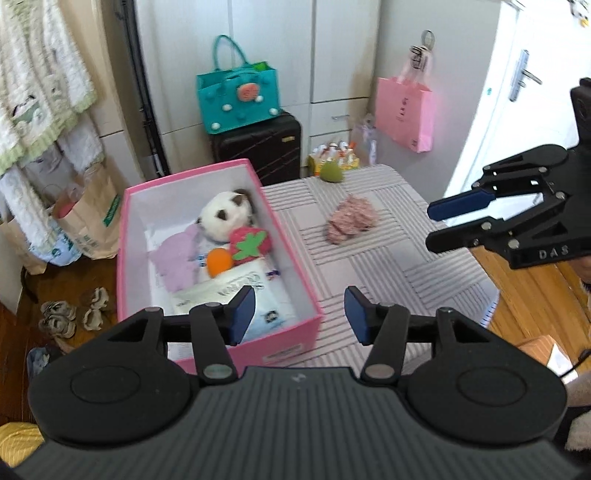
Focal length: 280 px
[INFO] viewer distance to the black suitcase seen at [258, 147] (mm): 1004
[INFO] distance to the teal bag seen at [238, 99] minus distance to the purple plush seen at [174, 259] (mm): 515
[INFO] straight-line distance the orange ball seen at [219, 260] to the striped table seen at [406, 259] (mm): 297
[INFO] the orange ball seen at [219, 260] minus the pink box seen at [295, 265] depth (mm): 65
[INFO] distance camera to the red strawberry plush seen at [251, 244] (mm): 380
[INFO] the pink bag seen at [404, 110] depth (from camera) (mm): 998
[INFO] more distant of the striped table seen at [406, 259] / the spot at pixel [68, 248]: spot at pixel [68, 248]
